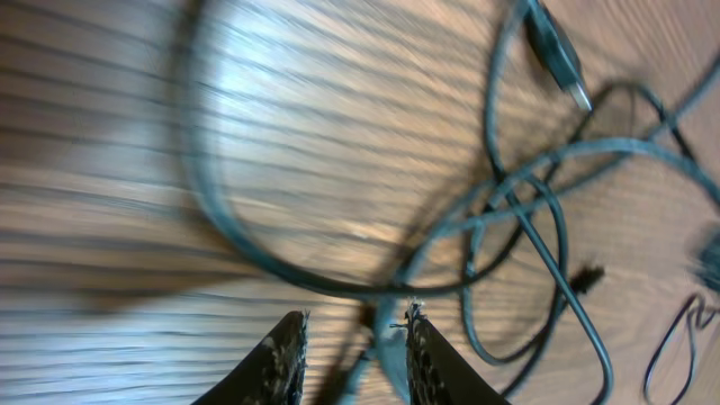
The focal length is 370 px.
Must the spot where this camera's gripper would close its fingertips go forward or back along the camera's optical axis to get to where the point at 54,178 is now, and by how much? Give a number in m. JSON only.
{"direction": "back", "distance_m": 0.022}

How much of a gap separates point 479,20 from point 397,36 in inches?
1.45

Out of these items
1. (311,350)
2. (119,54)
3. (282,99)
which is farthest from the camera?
(311,350)

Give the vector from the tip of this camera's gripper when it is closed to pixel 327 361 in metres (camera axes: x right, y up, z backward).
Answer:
(-0.011, -0.024, -0.038)

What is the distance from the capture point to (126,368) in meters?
0.09

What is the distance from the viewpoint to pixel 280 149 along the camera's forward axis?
0.10m

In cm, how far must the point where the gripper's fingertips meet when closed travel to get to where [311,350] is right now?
3.9

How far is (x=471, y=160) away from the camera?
14.5 centimetres

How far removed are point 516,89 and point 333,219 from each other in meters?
0.10

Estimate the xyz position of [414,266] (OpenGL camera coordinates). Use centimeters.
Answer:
(2.1, -2.5, -14.5)

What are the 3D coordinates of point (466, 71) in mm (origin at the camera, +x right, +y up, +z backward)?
(37, 47, -129)

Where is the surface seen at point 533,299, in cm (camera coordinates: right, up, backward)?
(10.2, -5.7, -21.5)

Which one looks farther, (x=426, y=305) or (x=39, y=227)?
(x=426, y=305)

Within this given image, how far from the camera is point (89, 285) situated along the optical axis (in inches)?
3.24

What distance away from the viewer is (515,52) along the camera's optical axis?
141 millimetres

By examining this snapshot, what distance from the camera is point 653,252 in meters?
0.32

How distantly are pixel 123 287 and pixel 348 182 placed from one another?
0.215 feet

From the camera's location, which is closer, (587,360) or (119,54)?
(119,54)

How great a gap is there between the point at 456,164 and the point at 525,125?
0.146 ft

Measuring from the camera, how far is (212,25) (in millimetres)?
81

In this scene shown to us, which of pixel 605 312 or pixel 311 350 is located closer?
pixel 311 350

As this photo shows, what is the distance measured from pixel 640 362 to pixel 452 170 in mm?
448

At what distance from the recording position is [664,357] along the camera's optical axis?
490 mm

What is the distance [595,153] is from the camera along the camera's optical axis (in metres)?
0.20

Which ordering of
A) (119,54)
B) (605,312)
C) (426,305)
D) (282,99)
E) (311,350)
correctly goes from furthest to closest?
(605,312)
(426,305)
(311,350)
(282,99)
(119,54)

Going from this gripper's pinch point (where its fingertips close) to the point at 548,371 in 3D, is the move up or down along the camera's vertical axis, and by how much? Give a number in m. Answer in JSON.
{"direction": "down", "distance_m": 0.089}
